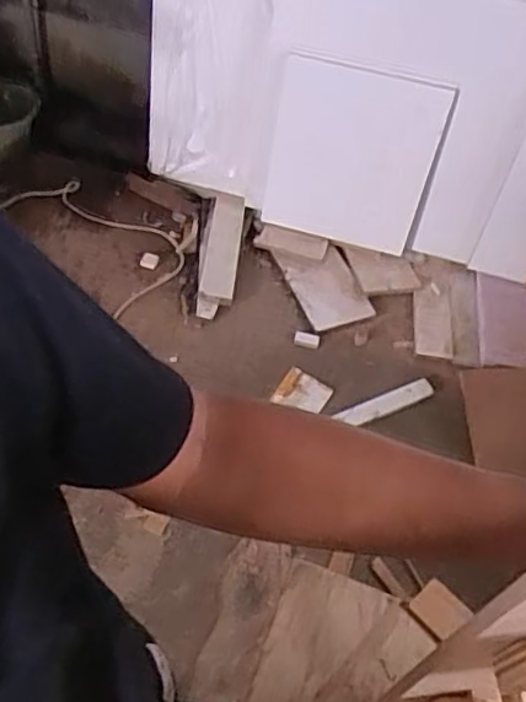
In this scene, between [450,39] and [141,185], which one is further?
[141,185]

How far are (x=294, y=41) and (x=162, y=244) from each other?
2.164 ft

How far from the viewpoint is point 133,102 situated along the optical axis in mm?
2083

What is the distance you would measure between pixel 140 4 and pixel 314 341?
1.006 m

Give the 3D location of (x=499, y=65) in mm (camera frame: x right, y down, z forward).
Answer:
(593, -717, 1767)

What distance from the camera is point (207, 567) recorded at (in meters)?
1.540

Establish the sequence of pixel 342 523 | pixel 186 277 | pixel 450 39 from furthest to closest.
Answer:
1. pixel 186 277
2. pixel 450 39
3. pixel 342 523

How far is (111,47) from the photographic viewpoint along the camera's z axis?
201.4 cm

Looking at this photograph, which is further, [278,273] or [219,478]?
[278,273]

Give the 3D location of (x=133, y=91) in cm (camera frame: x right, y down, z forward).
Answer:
(-38.3, -76.8, 205.9)

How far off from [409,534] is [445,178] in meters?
1.765

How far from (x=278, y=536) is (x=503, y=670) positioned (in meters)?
0.142

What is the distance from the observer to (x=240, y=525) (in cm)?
44.6

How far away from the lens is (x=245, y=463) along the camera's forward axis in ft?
1.443

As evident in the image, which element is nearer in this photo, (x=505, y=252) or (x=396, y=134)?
(x=396, y=134)

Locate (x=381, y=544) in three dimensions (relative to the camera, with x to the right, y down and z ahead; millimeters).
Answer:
(72, 118, 440)

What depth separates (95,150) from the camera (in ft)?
7.692

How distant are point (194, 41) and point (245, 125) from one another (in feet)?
0.818

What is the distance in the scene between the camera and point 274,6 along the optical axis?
65.95 inches

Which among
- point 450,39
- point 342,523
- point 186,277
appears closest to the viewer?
point 342,523

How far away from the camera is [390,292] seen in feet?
6.483

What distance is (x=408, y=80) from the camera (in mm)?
1700

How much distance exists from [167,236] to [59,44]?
0.733 metres
